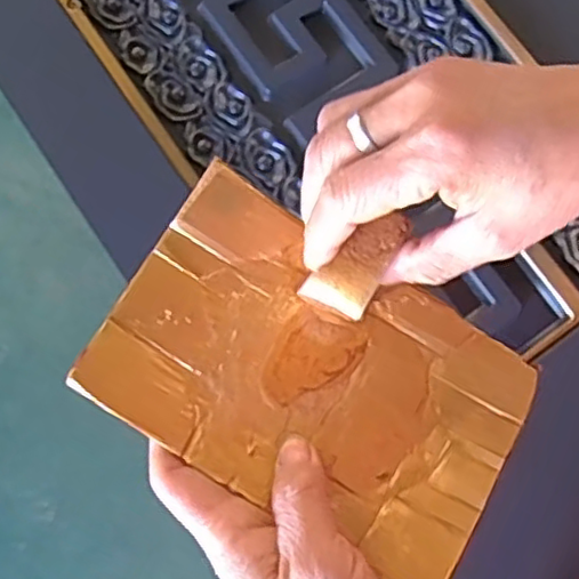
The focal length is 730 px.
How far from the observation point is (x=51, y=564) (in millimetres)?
1165

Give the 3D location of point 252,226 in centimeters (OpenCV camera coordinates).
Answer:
(-1.6, -2.7, 31.5)

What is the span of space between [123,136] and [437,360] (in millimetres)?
285

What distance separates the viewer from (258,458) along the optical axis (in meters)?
0.30

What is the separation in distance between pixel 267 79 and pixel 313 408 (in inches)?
11.74

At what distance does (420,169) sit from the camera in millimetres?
240

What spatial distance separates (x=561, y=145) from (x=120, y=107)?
340mm

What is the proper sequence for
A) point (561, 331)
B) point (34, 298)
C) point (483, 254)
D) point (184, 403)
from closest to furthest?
point (483, 254)
point (184, 403)
point (561, 331)
point (34, 298)

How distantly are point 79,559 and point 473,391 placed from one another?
40.23 inches

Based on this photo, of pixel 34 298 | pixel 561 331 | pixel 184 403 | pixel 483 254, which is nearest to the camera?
pixel 483 254

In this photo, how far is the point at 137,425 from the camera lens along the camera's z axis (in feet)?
0.95

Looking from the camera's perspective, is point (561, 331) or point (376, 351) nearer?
point (376, 351)

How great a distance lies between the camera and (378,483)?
305 mm

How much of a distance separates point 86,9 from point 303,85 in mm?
171

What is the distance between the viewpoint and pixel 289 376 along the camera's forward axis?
309mm

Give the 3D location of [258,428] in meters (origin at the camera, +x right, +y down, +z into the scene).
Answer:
(-0.013, 0.057, 0.304)

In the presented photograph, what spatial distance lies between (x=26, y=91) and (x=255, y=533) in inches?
13.95

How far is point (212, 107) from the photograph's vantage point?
1.711ft

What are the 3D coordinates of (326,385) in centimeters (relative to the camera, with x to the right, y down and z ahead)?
(1.5, 4.0, 31.0)

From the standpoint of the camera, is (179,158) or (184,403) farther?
(179,158)

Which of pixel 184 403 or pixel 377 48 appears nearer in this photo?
pixel 184 403

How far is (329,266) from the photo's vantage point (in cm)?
28.0

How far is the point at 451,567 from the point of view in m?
0.29
